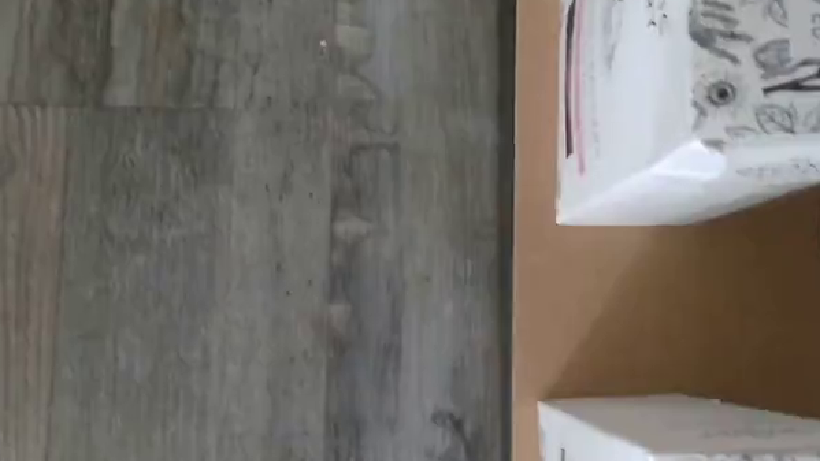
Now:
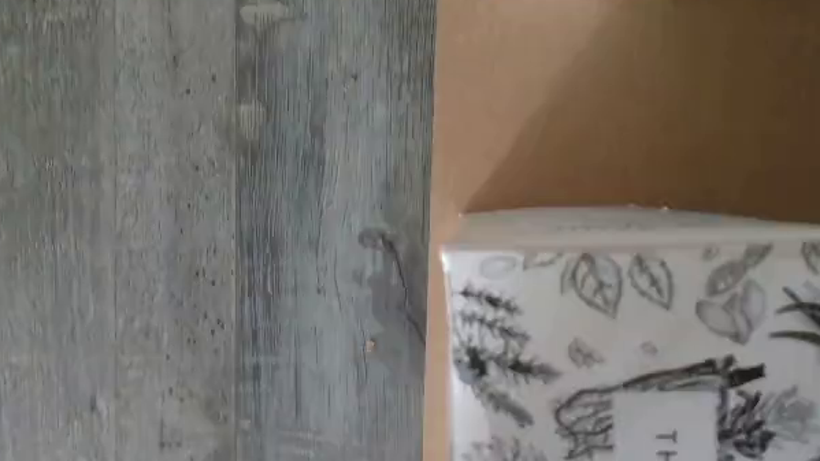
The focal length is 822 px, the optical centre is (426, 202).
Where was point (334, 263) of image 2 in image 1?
[410, 442]
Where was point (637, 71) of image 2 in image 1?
[673, 286]
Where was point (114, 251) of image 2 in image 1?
[218, 434]
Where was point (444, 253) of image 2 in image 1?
[651, 455]
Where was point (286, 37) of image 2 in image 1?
[371, 248]
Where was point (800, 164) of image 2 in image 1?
[803, 360]
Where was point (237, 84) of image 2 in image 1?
[329, 287]
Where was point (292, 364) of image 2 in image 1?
out of view
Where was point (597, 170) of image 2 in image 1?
[647, 365]
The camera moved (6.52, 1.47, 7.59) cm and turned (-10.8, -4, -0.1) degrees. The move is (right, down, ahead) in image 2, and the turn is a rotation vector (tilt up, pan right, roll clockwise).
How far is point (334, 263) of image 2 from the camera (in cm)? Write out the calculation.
In image 1: (410, 442)
Lens distortion: small
With the camera's turn undone = (410, 442) rotated by (10.8, 4, 0.1) degrees = (467, 281)
Parallax in x = 467 − 334 = 133 px
Pixels from centre = 467 − 426 = 41 px
Depth = (focal length × move right − pixels from centre × move ahead) / parallax = (822 × 6.52 − 41 × 7.59) / 133 = (5359.44 − 311.19) / 133 = 5048.25 / 133 = 38.0 cm
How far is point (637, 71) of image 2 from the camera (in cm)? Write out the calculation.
In image 1: (673, 286)
Lens distortion: small
With the camera's turn undone = (673, 286) rotated by (10.8, 4, 0.1) degrees = (737, 131)
Parallax in x = 737 − 637 = 100 px
Pixels from centre = 737 − 426 = 311 px
Depth = (focal length × move right − pixels from centre × move ahead) / parallax = (822 × 6.52 − 311 × 7.59) / 100 = (5359.44 − 2360.49) / 100 = 2998.95 / 100 = 30.0 cm
